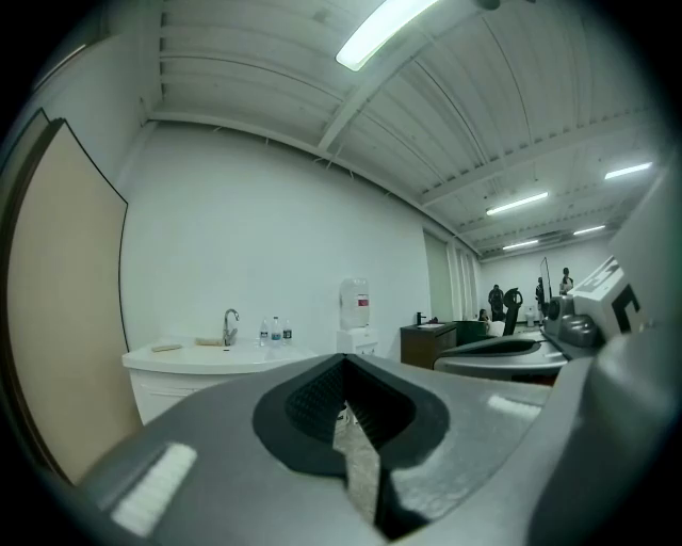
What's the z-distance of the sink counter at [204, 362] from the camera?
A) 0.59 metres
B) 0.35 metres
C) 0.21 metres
A
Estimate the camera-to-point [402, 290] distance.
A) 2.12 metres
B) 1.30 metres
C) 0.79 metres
A
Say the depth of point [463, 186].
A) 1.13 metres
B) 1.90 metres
B
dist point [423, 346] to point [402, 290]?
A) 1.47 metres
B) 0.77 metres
B
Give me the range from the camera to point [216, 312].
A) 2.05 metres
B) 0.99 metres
B
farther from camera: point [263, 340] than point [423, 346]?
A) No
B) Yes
A
